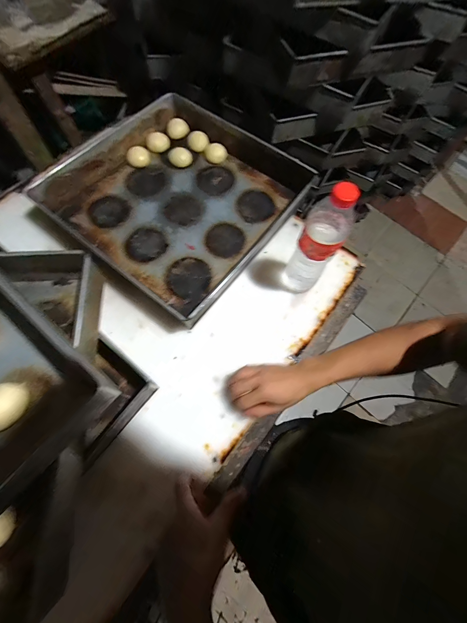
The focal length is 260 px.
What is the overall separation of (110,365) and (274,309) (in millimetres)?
317

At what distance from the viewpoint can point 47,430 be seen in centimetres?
28.7

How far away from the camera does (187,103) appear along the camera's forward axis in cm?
59.5

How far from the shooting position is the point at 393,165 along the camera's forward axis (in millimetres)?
1368

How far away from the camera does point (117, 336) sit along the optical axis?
1.537 feet

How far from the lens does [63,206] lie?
542 millimetres

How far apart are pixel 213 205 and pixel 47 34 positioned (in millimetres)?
931

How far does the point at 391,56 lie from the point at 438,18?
362 millimetres

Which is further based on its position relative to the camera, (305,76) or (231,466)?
(305,76)

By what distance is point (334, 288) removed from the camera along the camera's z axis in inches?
20.55

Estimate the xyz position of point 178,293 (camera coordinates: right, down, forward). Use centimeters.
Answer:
(-10.7, -3.5, 50.8)

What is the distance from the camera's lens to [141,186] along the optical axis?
1.941 feet

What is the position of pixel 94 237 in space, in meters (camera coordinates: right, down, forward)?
(-0.289, -0.154, 0.539)

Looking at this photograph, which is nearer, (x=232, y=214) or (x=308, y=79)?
(x=232, y=214)

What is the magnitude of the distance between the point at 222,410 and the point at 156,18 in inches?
45.72

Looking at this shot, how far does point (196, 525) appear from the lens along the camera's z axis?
29.0 cm

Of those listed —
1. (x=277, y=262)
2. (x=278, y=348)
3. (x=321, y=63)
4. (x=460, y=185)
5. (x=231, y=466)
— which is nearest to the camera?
(x=231, y=466)

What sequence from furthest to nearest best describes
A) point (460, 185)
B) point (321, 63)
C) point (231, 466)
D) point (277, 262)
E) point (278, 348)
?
point (460, 185) → point (321, 63) → point (277, 262) → point (278, 348) → point (231, 466)

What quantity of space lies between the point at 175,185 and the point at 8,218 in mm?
369

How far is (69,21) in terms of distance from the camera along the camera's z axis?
0.872 m

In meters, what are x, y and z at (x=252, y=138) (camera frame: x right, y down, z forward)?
(0.040, -0.372, 0.559)

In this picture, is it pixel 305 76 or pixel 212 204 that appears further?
pixel 305 76

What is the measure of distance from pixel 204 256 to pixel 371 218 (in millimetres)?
1507
